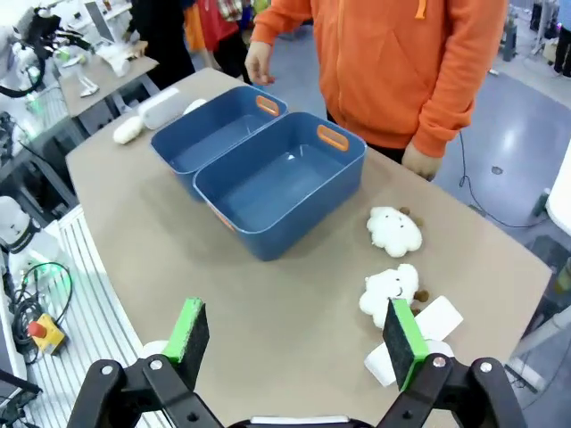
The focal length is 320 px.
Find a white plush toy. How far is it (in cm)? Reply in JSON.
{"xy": [395, 234], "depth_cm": 49.7}
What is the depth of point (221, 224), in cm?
61.0
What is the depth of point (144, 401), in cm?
8.8
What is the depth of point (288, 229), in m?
0.506
